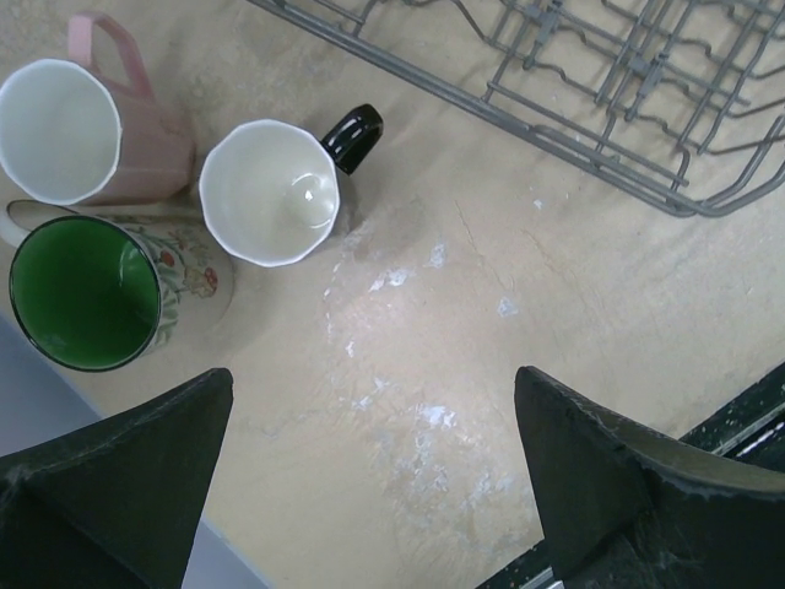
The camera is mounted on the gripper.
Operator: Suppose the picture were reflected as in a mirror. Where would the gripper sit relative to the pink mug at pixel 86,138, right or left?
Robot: left
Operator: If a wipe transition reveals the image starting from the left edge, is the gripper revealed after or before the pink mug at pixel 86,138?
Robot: after
